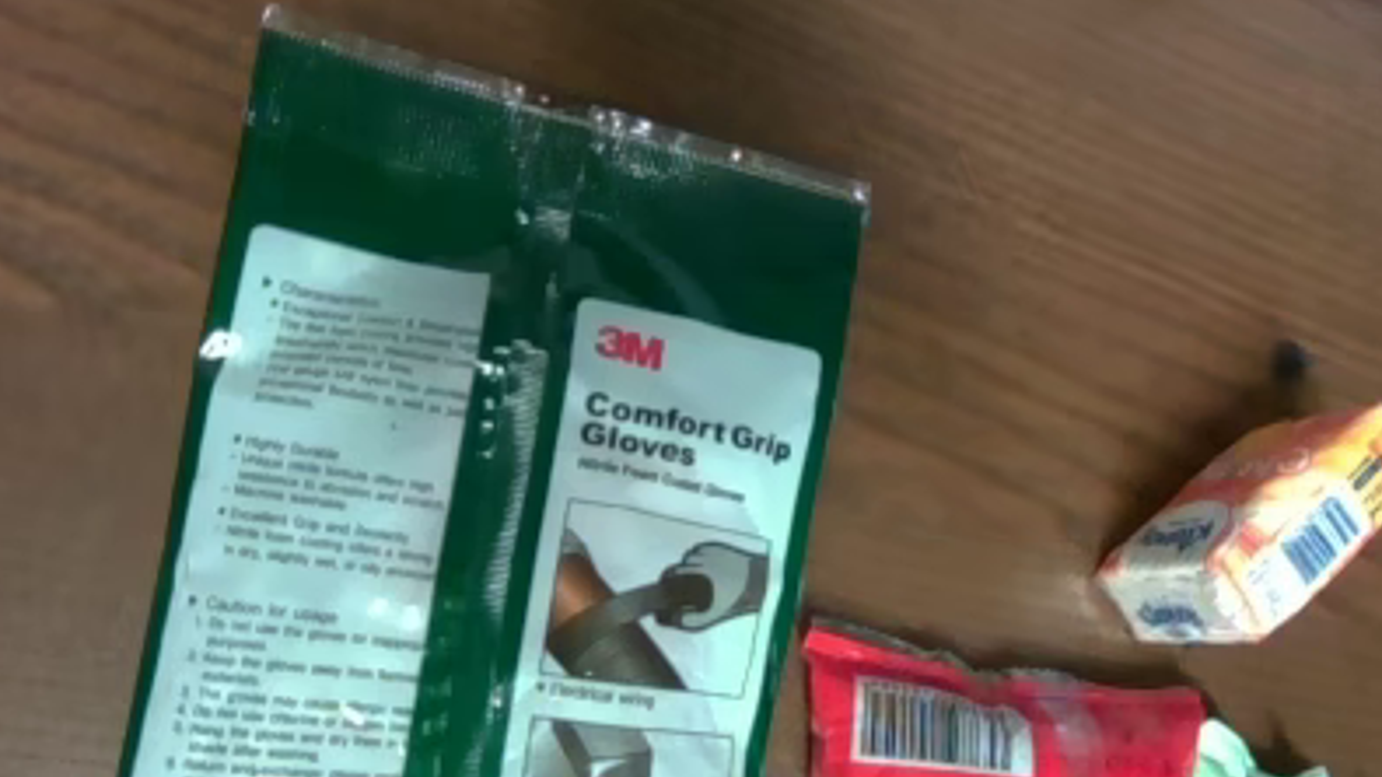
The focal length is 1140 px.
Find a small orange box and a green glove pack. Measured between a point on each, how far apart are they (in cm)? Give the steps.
Small orange box: pixel (1282, 509), depth ≈ 28.0 cm
Green glove pack: pixel (530, 316), depth ≈ 25.5 cm
Difference across the image ≈ 18.4 cm
Depth difference = 28.0 − 25.5 = 2.5 cm
Distance = √(difference across the image² + depth difference²) = √(18.4² + 2.5²) = 18.6 cm
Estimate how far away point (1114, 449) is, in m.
0.325
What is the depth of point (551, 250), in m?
0.257
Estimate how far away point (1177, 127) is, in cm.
34.3
